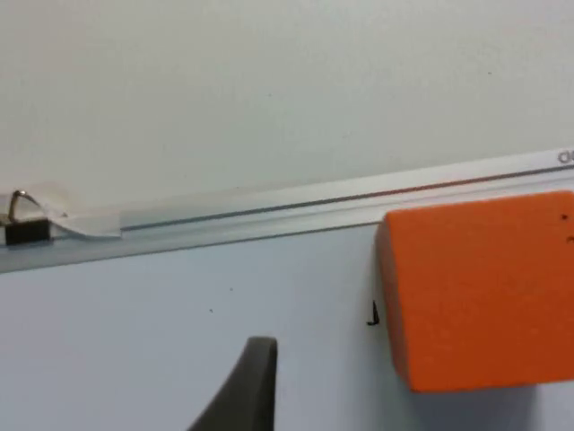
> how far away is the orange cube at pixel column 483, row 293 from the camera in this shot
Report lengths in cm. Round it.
14 cm.
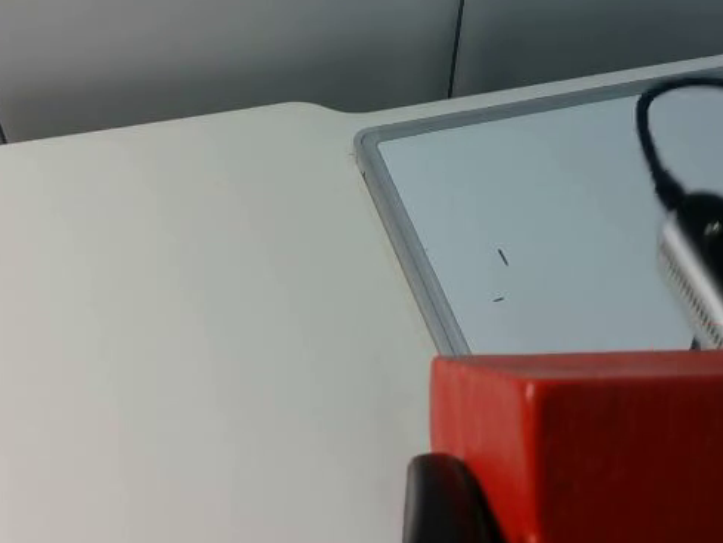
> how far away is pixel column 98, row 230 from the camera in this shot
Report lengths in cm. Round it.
65 cm.
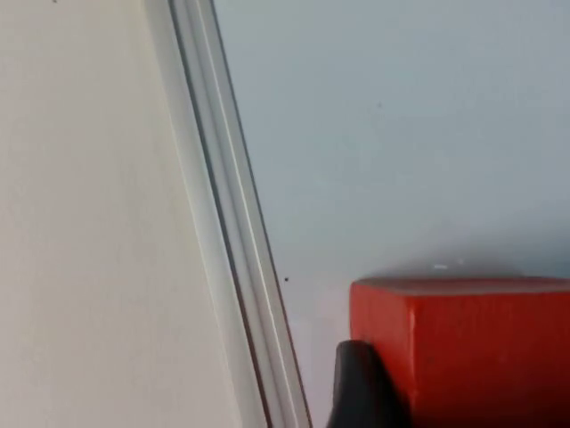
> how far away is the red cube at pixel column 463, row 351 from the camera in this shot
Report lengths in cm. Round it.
9 cm.
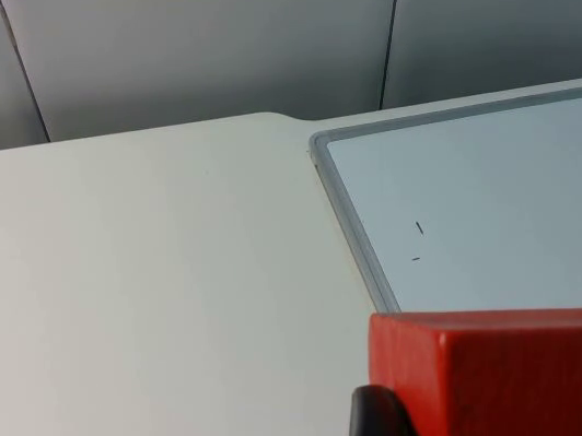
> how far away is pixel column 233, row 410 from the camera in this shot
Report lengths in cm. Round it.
51 cm.
